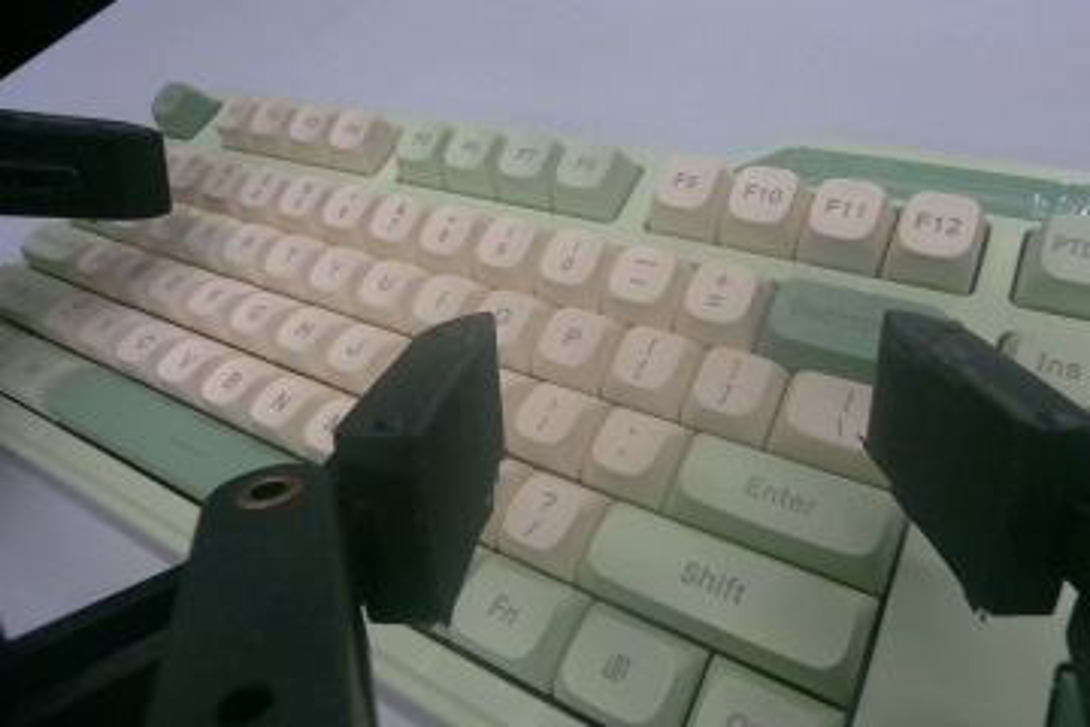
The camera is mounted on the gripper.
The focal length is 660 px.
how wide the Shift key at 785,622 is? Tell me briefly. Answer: 1.6 centimetres or so.
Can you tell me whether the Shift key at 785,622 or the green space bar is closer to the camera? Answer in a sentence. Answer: The Shift key is nearer.
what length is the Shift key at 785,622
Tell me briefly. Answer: 4.9 centimetres, roughly.
